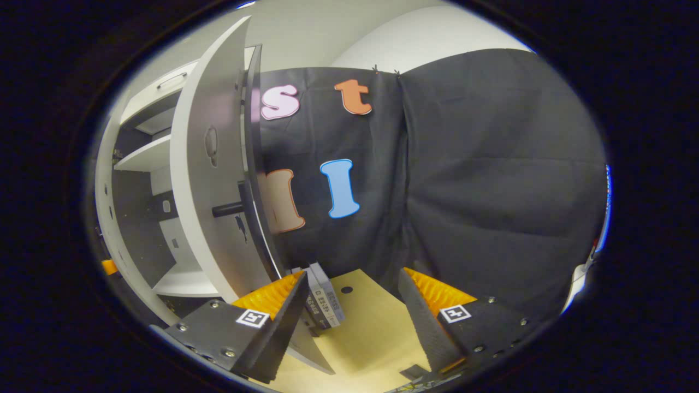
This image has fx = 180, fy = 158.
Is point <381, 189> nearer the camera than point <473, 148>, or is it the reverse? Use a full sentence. Of point <381, 189> and point <473, 148>, the camera is closer to point <473, 148>.
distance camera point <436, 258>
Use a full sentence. From the viewpoint of this photo, point <436, 258> is 695 millimetres away.
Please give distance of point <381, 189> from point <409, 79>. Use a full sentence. Measured point to point, point <381, 189> and point <409, 79> are 689 millimetres apart.
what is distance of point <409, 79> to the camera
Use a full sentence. In this image, the depth of point <409, 79> is roughly 662 millimetres.
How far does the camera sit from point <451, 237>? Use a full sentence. The scene depth at point <451, 237> is 603 millimetres.
